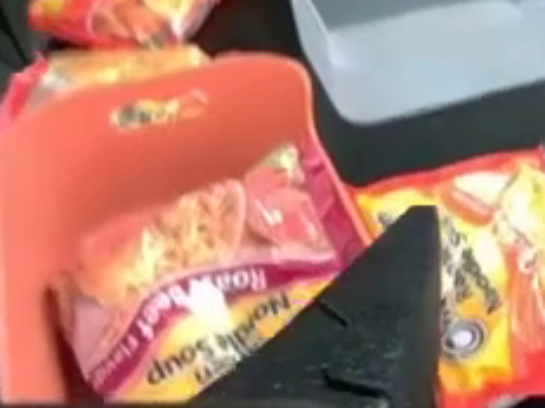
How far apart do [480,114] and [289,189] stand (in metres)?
0.18

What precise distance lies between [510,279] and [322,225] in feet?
0.28

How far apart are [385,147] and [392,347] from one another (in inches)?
15.35

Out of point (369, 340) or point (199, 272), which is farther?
point (199, 272)

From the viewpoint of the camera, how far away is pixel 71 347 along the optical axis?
34.4 cm

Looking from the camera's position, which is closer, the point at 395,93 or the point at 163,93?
the point at 163,93

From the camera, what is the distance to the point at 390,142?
1.492 ft

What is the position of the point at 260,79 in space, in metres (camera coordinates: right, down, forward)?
(-0.005, -0.060, 0.375)

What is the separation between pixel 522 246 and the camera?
344 millimetres

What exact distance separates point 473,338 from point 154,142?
17.2cm

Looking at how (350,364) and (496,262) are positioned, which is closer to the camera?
(350,364)

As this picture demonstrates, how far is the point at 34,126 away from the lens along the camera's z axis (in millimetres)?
357

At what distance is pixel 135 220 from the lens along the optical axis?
365 millimetres

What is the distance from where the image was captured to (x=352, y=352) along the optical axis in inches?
2.68

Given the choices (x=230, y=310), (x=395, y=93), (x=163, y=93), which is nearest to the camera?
(x=230, y=310)

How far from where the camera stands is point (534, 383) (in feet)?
1.00

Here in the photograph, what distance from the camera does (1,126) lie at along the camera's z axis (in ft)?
1.54

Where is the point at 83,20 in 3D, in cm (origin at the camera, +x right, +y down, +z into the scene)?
(-12.1, -12.2, 53.3)

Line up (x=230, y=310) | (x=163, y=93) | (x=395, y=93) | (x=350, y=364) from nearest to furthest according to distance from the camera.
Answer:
(x=350, y=364), (x=230, y=310), (x=163, y=93), (x=395, y=93)

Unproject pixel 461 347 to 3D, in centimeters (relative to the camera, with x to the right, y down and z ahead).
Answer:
(7.7, 5.9, 31.4)

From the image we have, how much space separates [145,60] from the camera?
0.50 m

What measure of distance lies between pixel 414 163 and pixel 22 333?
0.23 meters

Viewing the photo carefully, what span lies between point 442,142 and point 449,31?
0.217ft
